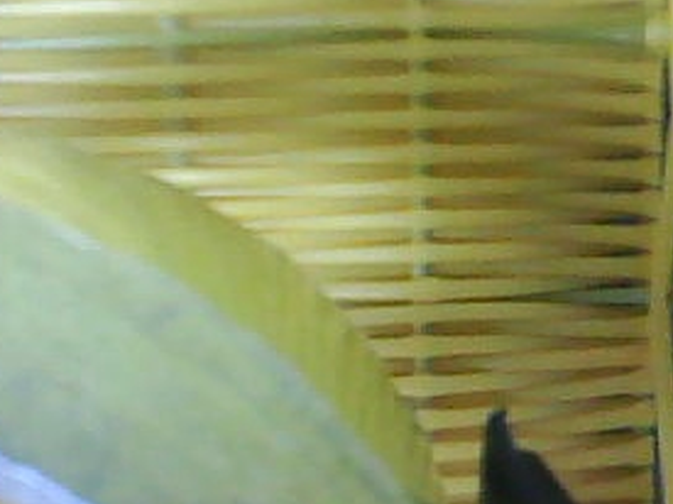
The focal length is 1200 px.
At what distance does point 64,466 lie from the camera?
0.247 ft

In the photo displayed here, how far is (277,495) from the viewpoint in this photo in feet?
0.256

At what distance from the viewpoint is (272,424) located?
78mm

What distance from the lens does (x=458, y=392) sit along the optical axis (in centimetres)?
18.7

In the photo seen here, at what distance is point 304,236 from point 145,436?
0.367 ft

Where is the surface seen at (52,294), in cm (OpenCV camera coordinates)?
(-1.8, 0.3, 7.6)

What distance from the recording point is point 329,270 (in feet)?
0.614

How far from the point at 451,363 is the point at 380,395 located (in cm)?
9.4

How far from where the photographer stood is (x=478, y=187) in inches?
7.31

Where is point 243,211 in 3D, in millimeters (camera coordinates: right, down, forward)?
(-14, -6, 187)

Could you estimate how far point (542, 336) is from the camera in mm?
188

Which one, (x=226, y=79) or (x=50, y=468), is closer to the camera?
(x=50, y=468)

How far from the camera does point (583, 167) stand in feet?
0.606

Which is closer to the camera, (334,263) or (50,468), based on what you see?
(50,468)

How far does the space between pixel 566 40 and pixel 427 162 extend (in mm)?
28

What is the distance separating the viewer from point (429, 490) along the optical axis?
0.089 meters

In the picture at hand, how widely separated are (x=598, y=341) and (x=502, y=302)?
1.6 centimetres

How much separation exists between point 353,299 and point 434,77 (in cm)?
3.7

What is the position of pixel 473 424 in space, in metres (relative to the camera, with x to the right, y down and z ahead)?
(0.021, 0.027, 0.187)

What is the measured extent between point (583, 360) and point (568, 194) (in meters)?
0.026

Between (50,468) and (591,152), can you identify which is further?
(591,152)
